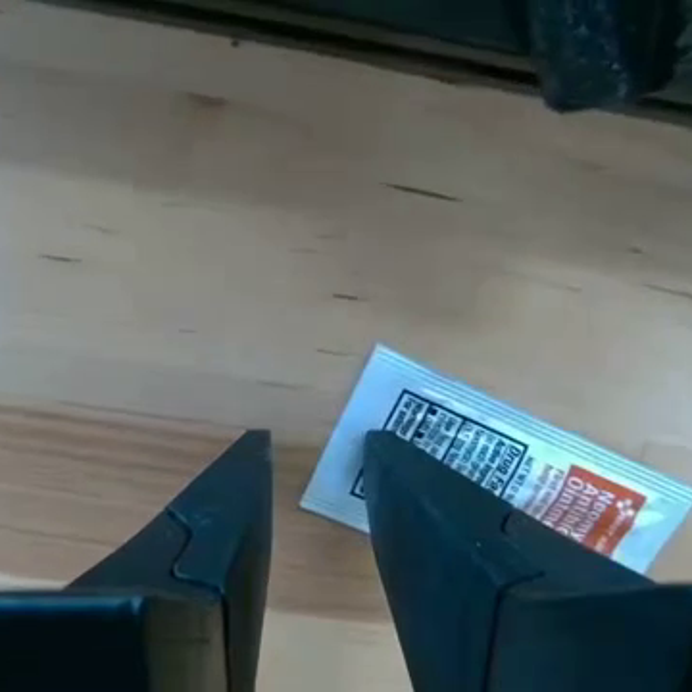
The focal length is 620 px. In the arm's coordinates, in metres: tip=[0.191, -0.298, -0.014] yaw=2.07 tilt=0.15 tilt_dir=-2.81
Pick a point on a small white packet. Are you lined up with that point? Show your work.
Small white packet: pixel (587, 491)
Spot straight below the gripper: (327, 446)
Error right in the picture: about 0.050 m
Error up in the picture: about -0.010 m
Picture right, in the arm's axes = (cos(yaw), sin(yaw)) = (cos(2.07), sin(2.07)) = (-0.479, 0.878)
Picture up, in the arm's axes = (-sin(yaw), cos(yaw)) = (-0.878, -0.479)
Move = error right * picture right + error up * picture up = 0.050 * (-0.479, 0.878) + (-0.010) * (-0.878, -0.479) = (-0.015, 0.049) m
New position = tip + move = (0.191, -0.298) + (-0.015, 0.049) = (0.176, -0.249) m
Distance to move = sqrt((-0.015)^2 + 0.049^2) = 0.051 m
Lined up (within 0.02 m)? 0.051 >= 0.02, so no
